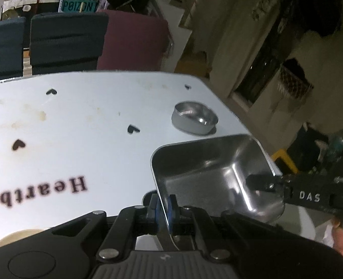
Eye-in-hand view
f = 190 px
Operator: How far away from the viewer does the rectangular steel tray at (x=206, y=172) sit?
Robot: 219 millimeters
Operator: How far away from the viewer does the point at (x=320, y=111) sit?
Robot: 1632 millimeters
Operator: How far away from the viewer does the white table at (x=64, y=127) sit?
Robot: 323 millimeters
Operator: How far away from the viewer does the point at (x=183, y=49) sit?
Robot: 2261 millimeters
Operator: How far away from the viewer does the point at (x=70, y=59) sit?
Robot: 781 millimeters
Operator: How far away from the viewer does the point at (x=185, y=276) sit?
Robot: 46 millimeters
